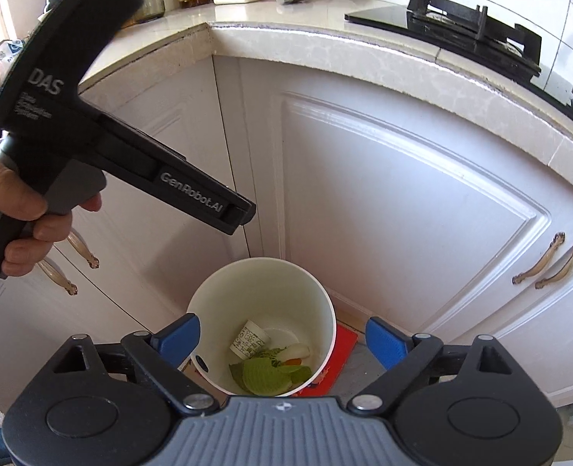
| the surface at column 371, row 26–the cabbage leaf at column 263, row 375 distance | 66.1 centimeters. |
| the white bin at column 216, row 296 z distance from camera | 51.4 centimeters. |
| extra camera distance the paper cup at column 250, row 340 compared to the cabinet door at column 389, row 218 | 14.7 centimeters. |
